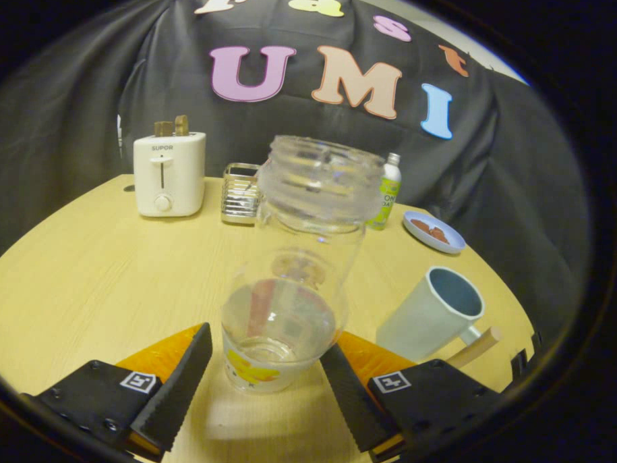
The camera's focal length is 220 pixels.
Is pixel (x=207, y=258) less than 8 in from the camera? no
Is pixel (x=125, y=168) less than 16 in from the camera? no
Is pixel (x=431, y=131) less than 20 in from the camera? no
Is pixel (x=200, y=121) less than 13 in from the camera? no
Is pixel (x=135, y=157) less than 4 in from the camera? no
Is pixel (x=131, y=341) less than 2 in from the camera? no
